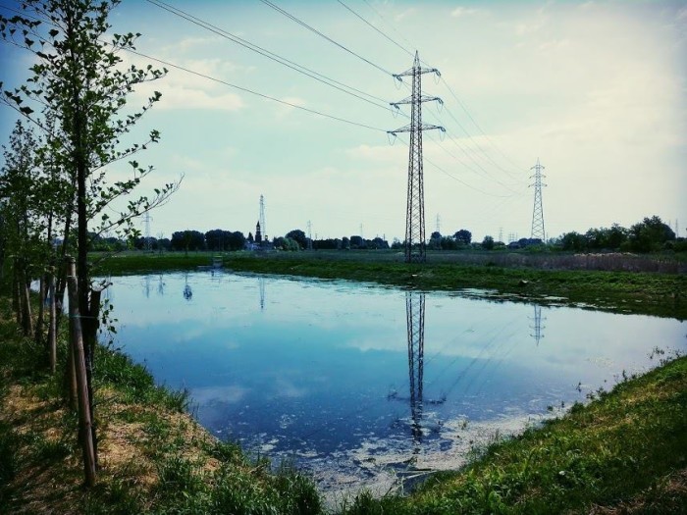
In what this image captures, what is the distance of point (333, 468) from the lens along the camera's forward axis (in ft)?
28.4

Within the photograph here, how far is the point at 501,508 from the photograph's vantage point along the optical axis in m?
5.95

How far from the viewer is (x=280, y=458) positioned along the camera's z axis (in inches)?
356

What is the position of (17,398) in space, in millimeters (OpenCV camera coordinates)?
(-6607, 2861, 9469)

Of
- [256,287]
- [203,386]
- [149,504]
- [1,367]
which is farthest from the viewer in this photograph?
[256,287]

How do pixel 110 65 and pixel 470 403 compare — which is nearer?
pixel 110 65

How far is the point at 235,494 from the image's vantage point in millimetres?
6168

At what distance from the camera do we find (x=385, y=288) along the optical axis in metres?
40.0

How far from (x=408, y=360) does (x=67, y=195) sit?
12.7 meters

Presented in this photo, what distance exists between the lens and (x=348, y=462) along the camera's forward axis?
29.2 feet

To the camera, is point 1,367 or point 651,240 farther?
point 651,240

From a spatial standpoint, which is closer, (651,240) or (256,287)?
(256,287)

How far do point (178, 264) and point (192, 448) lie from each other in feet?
226

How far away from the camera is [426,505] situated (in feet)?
20.7

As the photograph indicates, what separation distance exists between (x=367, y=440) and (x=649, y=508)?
5531 millimetres

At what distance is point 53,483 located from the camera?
6422mm

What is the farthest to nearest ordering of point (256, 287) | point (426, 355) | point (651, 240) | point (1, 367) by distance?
1. point (651, 240)
2. point (256, 287)
3. point (426, 355)
4. point (1, 367)

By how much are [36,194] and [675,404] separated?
1136 centimetres

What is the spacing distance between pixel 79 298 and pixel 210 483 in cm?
337

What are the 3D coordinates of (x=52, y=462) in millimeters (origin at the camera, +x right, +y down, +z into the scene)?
(-4341, 3060, 6977)

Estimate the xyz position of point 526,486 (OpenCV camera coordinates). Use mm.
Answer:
(2562, 3201, 6547)

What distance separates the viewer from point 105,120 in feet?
21.8

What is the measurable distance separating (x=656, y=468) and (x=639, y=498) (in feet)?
2.91
